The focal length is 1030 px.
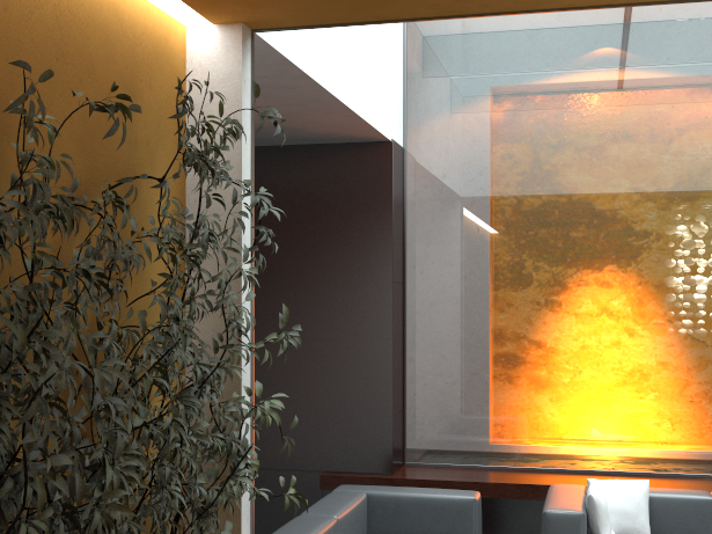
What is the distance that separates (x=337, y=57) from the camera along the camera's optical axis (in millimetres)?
5892

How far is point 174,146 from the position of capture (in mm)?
4222

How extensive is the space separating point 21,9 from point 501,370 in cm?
524

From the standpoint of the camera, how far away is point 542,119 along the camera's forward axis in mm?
7647

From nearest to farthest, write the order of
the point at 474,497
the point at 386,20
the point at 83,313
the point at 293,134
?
the point at 83,313
the point at 386,20
the point at 474,497
the point at 293,134

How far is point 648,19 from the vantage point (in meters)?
7.50

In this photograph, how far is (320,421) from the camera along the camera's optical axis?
7.45 m

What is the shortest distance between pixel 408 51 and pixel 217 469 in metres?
4.81

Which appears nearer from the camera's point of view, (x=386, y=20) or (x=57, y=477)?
(x=57, y=477)

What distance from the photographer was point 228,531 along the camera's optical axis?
156 inches

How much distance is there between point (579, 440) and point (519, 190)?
1.89m

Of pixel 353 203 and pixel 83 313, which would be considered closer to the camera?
pixel 83 313

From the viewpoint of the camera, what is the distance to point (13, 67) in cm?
305

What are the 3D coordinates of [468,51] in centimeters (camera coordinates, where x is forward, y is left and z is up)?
(779, -84, 161)

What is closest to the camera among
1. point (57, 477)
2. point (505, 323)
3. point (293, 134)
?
point (57, 477)

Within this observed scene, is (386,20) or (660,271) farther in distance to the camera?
(660,271)

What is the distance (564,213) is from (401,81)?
1574 mm

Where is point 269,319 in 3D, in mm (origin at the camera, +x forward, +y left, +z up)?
(7568, 642, -386)

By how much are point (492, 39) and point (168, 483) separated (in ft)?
18.2

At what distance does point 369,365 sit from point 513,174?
178 cm

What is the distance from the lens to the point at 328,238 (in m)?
7.49

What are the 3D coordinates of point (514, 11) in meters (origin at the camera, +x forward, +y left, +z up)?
(4.16, -0.63, 1.02)

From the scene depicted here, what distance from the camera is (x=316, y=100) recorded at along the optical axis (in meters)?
5.94
